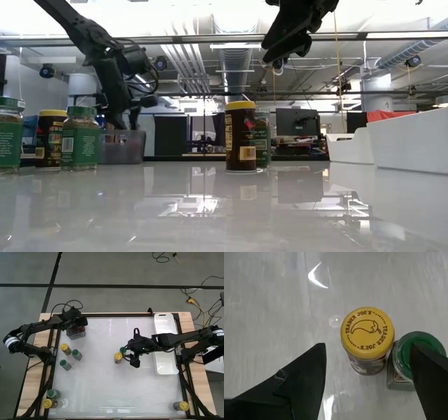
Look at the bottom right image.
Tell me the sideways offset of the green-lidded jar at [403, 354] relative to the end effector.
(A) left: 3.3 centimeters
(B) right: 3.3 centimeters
B
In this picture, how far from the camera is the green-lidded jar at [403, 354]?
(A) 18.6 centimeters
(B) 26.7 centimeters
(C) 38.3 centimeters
A
